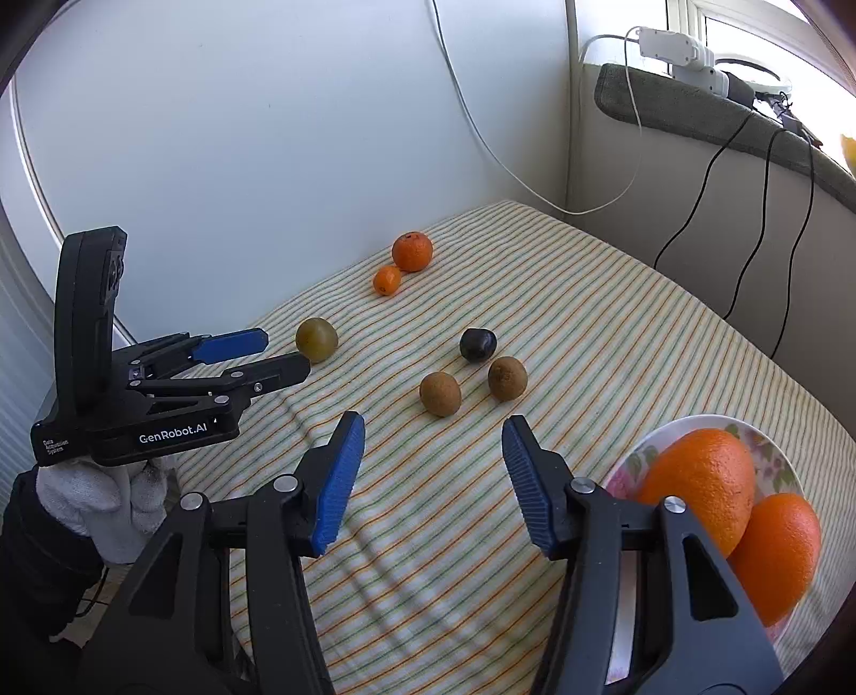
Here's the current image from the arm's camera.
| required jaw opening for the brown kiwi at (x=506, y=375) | 2.4 cm |
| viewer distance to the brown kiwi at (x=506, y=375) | 19.5 cm |
